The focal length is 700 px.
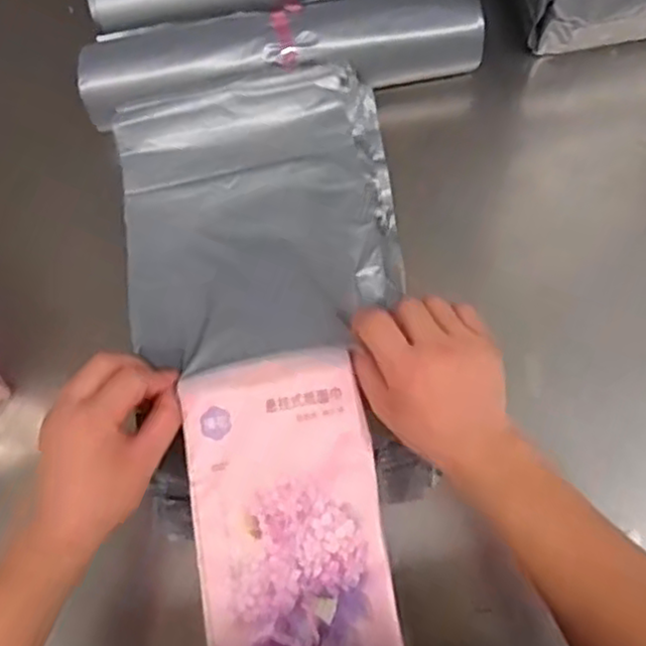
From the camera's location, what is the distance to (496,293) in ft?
3.71

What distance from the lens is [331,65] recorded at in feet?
2.13

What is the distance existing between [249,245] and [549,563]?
0.33 m

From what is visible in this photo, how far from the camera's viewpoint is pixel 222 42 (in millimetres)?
657

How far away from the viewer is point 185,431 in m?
0.52

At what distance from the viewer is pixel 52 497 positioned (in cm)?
46.8

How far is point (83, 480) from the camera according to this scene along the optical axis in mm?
470

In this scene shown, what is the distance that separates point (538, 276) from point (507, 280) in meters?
0.05

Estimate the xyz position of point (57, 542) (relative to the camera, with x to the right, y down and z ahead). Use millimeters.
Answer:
(-166, 134, 462)

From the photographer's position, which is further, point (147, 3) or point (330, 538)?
point (147, 3)

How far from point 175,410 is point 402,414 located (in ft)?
0.53

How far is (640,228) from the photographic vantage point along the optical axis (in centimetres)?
94.6

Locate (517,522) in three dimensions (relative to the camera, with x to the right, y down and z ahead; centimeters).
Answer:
(12.0, 11.9, 45.5)

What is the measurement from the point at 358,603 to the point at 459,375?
166 millimetres

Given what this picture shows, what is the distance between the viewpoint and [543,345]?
1109 millimetres

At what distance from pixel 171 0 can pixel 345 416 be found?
48.2 centimetres

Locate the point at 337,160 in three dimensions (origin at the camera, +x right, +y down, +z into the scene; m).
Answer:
(0.013, -0.152, 0.634)

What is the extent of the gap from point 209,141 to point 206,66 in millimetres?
76

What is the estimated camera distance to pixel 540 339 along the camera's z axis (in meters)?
1.11
